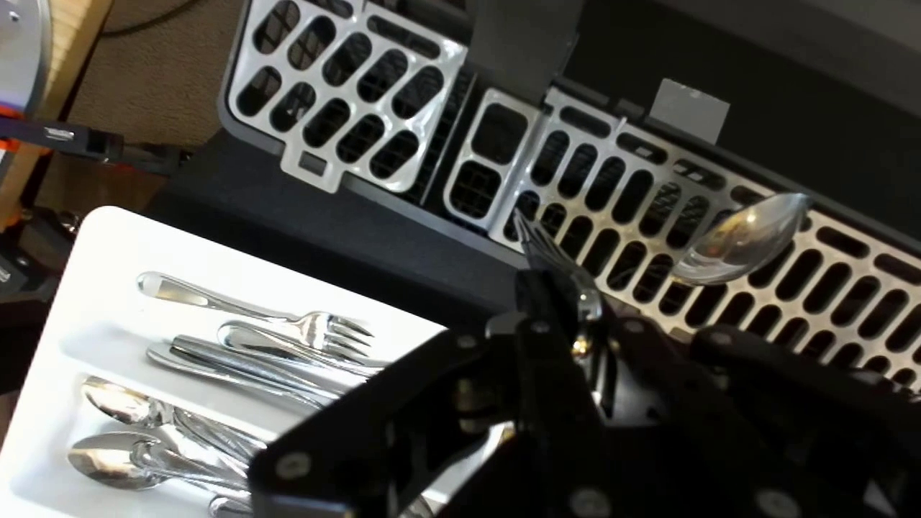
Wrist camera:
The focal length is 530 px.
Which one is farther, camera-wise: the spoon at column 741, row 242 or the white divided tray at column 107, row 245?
the white divided tray

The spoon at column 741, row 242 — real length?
54 mm

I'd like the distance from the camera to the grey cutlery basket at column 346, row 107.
222 mm

